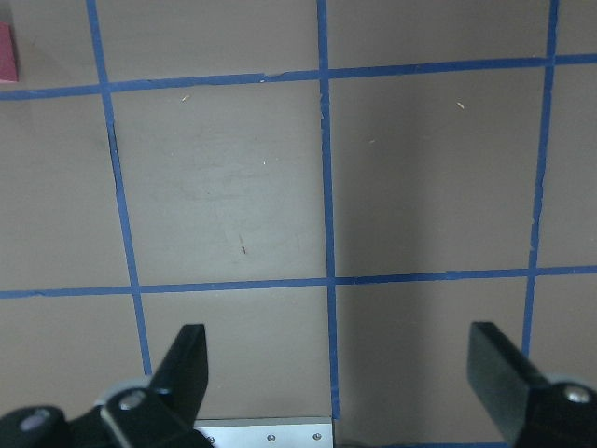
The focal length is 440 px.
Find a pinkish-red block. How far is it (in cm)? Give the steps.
Location: (6, 55)
Opposite edges: (8, 25), (8, 82)
Span in pixels = 82 − 25 = 57 px
Actual span ≈ 5.9 cm
Distance = focal length × actual span ÷ span in pixels = 440 × 5.9 ÷ 57 = 45.5 cm
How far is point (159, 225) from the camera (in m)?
0.515
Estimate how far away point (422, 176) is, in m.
0.495
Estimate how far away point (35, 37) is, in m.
0.463
